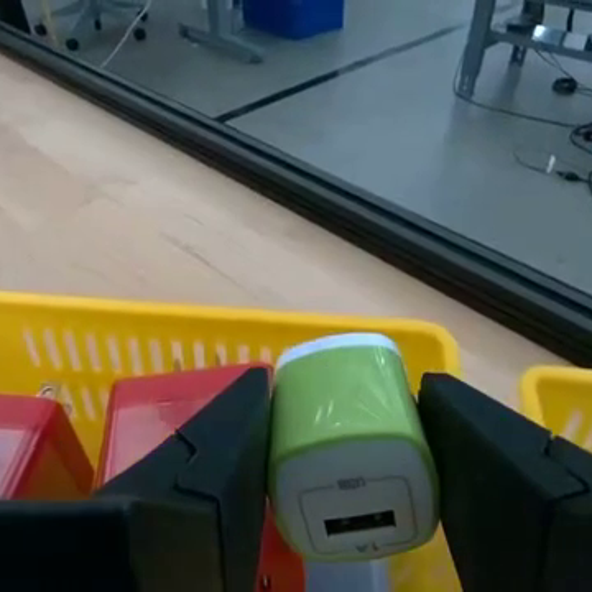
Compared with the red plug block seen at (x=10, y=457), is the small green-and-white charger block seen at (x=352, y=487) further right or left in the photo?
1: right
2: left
1
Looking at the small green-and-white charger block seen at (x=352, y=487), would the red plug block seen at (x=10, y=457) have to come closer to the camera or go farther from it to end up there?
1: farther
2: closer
2
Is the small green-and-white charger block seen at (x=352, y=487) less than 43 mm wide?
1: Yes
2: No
1
